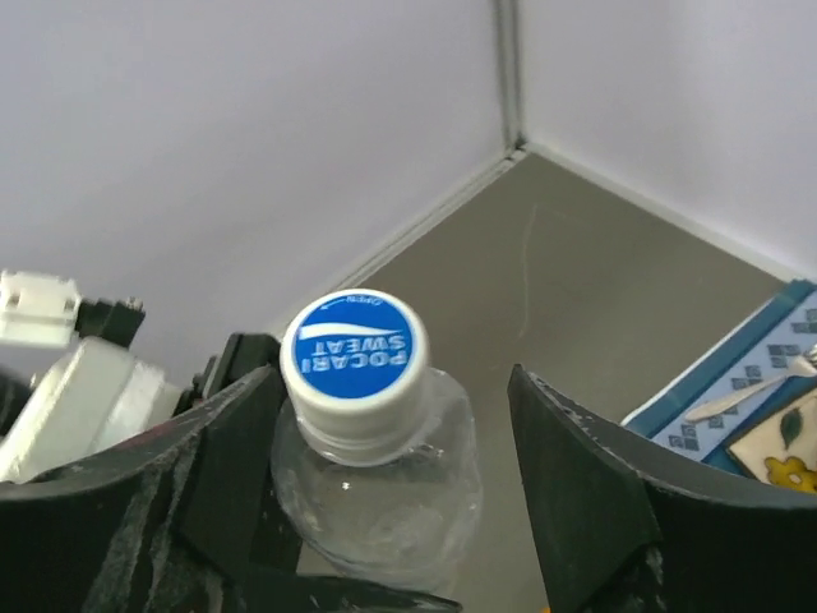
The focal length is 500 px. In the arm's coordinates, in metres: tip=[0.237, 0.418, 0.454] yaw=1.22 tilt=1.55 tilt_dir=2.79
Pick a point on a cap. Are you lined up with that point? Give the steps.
Cap: at (355, 348)
Where the gripper would land if it went straight down: (395, 378)
Offset right in the image ≈ 0.001 m
Offset up in the image ≈ -0.019 m (measured parallel to the ground, though from here the point appears above the landing spot)
Image right, in the arm's axes = (cos(yaw), sin(yaw)) = (cos(1.22), sin(1.22)) = (0.344, 0.939)
Image up, in the arm's axes = (-sin(yaw), cos(yaw)) = (-0.939, 0.344)
Move = offset right × image right + offset up × image up = 0.001 × (0.344, 0.939) + (-0.019) × (-0.939, 0.344) = (0.018, -0.006) m
Target = tip + move = (0.237, 0.418) + (0.018, -0.006) = (0.255, 0.412) m
Length of the move = √(0.018² + (-0.006)²) = 0.019 m
Lined up (within 0.02 m)? 0.019 < 0.02, so yes
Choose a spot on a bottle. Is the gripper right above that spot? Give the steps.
Bottle: at (378, 484)
Where the gripper would land if it went straight down: (395, 378)
Offset right in the image ≈ -0.002 m
Offset up in the image ≈ -0.035 m
Image right, in the arm's axes = (cos(yaw), sin(yaw)) = (cos(1.22), sin(1.22)) = (0.344, 0.939)
Image up, in the arm's axes = (-sin(yaw), cos(yaw)) = (-0.939, 0.344)
Move = offset right × image right + offset up × image up = -0.002 × (0.344, 0.939) + (-0.035) × (-0.939, 0.344) = (0.032, -0.014) m
Target = tip + move = (0.237, 0.418) + (0.032, -0.014) = (0.269, 0.404) m
Length of the move = √(0.032² + (-0.014)²) = 0.035 m
Lined up (within 0.02 m)? 0.035 ≥ 0.02, so no
